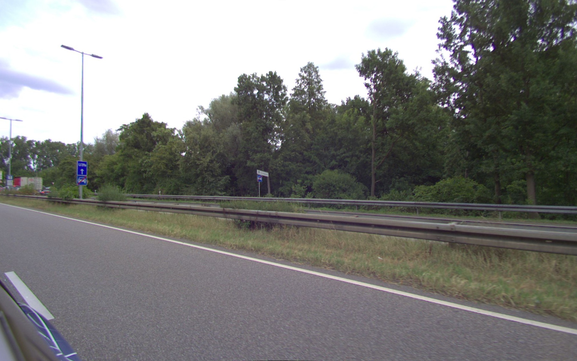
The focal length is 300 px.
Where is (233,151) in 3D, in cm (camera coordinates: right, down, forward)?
(-746, -403, 4415)

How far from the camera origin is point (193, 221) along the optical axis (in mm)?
9761

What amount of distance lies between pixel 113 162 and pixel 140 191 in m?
14.0

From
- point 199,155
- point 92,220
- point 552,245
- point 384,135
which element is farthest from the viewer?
point 199,155

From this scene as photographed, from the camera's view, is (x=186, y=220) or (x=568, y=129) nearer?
(x=186, y=220)

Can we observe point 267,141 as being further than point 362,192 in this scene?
Yes

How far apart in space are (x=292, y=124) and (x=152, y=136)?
79.2ft

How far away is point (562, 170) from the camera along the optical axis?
1592 centimetres

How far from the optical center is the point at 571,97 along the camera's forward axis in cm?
1611

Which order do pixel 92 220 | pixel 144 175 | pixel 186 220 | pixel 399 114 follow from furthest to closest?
pixel 144 175
pixel 399 114
pixel 92 220
pixel 186 220

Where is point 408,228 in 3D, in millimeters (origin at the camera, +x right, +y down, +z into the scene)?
(2283, 870, 5497)

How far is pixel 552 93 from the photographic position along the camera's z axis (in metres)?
13.3

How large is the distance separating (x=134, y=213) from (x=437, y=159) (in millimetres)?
34590

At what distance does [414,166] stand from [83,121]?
96.7ft

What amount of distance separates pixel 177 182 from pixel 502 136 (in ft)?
130

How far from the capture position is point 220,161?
126 ft

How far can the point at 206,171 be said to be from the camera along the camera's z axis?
39.1 meters

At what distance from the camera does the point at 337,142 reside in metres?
35.2

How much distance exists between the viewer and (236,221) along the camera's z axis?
9783mm

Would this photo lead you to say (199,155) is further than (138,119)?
No

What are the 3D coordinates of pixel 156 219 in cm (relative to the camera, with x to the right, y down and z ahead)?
(-468, 142, 1102)

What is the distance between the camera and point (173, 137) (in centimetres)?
5058

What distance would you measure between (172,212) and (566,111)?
17773 millimetres
